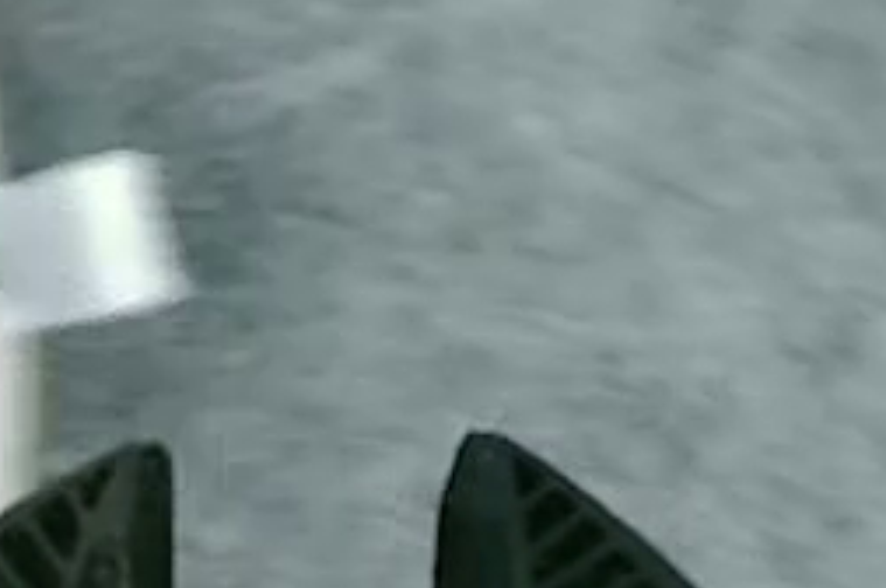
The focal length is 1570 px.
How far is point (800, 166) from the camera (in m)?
0.154
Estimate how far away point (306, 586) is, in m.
0.162
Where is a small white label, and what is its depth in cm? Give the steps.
Position in the image: (71, 246)
Opposite edges: (49, 168), (90, 320)
Size in pixels = sqrt((90 - 49)^2 + (320 - 168)^2) = 157 px
Physical size: about 1.6 cm
Depth = focal length * physical size / size in pixels = 1570 * 1.6 / 157 = 16.0 cm
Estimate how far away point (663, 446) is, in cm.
15.8
